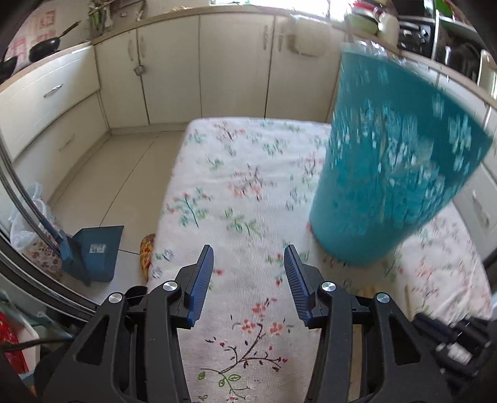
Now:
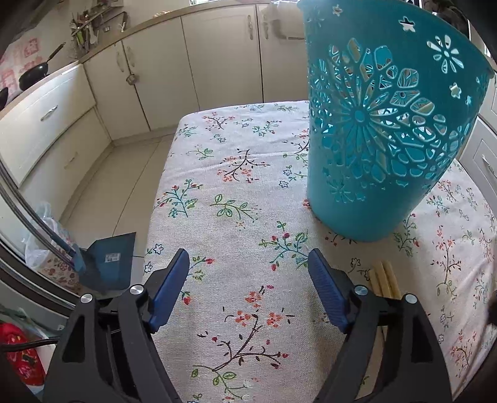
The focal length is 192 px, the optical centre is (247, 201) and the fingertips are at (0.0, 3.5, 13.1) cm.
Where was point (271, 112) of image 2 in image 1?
[280, 131]
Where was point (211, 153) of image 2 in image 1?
[221, 165]
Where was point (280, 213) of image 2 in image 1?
[285, 233]
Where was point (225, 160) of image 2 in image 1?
[236, 174]
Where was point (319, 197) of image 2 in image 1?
[323, 223]
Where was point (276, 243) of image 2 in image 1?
[281, 261]
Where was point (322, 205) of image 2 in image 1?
[325, 231]
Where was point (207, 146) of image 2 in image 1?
[217, 157]
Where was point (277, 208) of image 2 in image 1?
[283, 228]
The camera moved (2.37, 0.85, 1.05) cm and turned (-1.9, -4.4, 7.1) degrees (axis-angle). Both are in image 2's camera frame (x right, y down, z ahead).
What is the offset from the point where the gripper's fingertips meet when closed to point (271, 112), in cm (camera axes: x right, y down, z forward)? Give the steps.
In image 1: (280, 131)
Lens distortion: small
Without the rotation = (280, 131) rotated by (1.9, 4.4, -7.1) degrees = (286, 118)
Shift in x = 286 - 271 = 15 px
Pixels from centre = 286 - 247 = 39 px
Depth = (focal length × move right - pixels from centre × move ahead) / shift = (192 × 2.37 - 39 × 1.05) / 15 = (455.04 - 40.95) / 15 = 414.09 / 15 = 27.6 cm
Right of the camera ≈ 3.7 cm
Down from the camera ≈ -14.0 cm
From the fingertips = (right, down, depth) - fingertips = (3.7, -14.0, 27.6) - (0.0, 3.5, 13.1) = (3.7, -17.5, 14.5) cm
Between the fingers? no
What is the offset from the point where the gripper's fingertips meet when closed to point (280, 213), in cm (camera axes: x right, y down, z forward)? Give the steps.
In image 1: (285, 233)
Lens distortion: small
Without the rotation = (285, 233) rotated by (1.9, 4.4, -7.1) degrees = (304, 221)
Shift in x = 304 - 280 = 24 px
Pixels from centre = 304 - 247 = 57 px
Depth = (focal length × move right - pixels from centre × move ahead) / shift = (192 × 2.37 - 57 × 1.05) / 24 = (455.04 - 59.85) / 24 = 395.19 / 24 = 16.5 cm
Right of the camera = (x - centre x) × depth / focal length = (280 - 247) × 16.5 / 192 = 2.8 cm
Down from the camera = (y - centre y) × depth / focal length = (213 - 201) × 16.5 / 192 = 1.0 cm
From the fingertips = (right, down, depth) - fingertips = (2.8, 1.0, 16.5) - (0.0, 3.5, 13.1) = (2.8, -2.5, 3.4) cm
Between the fingers? no
